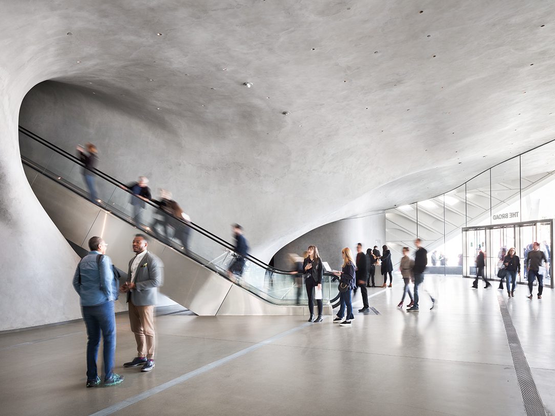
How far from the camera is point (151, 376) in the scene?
16.2 ft

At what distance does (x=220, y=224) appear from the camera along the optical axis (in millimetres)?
15877

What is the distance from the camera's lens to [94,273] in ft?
15.1

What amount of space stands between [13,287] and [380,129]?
11621mm

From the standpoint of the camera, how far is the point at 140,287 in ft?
17.2

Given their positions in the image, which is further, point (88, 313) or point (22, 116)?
point (22, 116)

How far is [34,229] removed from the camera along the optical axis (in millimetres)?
8496

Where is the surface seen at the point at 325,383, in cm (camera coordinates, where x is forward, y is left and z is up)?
(464, -52, -193)

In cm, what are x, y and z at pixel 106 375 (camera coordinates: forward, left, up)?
(461, 186, -182)

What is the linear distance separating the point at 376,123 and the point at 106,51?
8664mm

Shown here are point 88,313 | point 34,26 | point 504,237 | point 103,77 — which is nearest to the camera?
point 88,313

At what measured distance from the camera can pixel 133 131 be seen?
14.5 m

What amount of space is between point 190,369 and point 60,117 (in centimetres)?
1113

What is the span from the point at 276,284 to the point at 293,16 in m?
6.14

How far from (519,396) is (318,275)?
510 cm

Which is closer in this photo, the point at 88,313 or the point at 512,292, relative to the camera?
the point at 88,313

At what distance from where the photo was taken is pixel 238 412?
3813 millimetres

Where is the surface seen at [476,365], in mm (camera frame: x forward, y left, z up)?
(5350, -2524, -1996)

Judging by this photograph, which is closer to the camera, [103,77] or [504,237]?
[103,77]

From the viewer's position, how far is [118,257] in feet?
33.8

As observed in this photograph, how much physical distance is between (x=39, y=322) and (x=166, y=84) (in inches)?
259

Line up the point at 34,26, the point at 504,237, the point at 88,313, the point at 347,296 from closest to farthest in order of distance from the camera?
the point at 88,313, the point at 34,26, the point at 347,296, the point at 504,237

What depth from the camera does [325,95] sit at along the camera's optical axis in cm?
1213
